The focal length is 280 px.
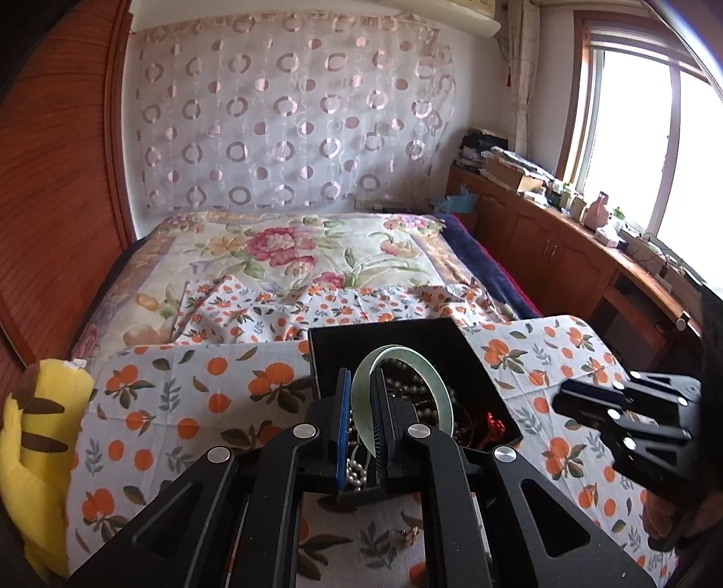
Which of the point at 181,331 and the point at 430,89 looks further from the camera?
the point at 430,89

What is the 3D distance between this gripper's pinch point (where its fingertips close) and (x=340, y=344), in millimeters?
95

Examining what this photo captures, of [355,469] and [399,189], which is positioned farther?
[399,189]

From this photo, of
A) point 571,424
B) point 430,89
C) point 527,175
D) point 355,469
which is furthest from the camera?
point 430,89

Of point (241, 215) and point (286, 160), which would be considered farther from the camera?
point (286, 160)

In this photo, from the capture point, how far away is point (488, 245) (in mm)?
1713

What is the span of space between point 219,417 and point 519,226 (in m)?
1.716

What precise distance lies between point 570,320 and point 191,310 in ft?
2.792

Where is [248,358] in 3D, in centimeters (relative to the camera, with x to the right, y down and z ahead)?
(-10.9, 4.9, 25.1)

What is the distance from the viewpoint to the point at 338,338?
221mm

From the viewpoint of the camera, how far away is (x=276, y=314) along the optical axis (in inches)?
25.47

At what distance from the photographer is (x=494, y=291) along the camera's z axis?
3.004ft

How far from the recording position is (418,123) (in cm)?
166.2

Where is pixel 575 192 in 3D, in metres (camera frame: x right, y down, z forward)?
(1.348, -0.724, 1.255)

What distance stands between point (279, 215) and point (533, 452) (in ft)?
4.226

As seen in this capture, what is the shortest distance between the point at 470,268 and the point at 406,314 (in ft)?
1.525

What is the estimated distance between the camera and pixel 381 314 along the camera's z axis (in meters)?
0.732

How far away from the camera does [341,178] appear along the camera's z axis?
72.92 inches

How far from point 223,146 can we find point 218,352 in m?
1.824

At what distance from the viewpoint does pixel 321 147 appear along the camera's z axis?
5.474 feet

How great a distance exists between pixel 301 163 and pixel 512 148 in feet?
5.070

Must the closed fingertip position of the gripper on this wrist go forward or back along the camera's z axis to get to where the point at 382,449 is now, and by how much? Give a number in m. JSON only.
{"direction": "back", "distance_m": 0.055}

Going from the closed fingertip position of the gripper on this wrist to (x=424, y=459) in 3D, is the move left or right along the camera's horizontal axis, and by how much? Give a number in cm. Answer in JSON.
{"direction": "right", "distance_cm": 1.8}

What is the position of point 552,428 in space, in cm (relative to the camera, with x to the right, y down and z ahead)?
(19.3, 12.1, 21.3)

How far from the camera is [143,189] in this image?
1.413 meters

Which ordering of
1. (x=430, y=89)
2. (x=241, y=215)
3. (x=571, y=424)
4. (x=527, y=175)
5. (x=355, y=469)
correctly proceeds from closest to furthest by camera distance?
1. (x=355, y=469)
2. (x=571, y=424)
3. (x=241, y=215)
4. (x=527, y=175)
5. (x=430, y=89)

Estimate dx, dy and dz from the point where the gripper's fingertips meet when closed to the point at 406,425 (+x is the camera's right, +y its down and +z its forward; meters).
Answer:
(0.015, 0.003, -0.046)
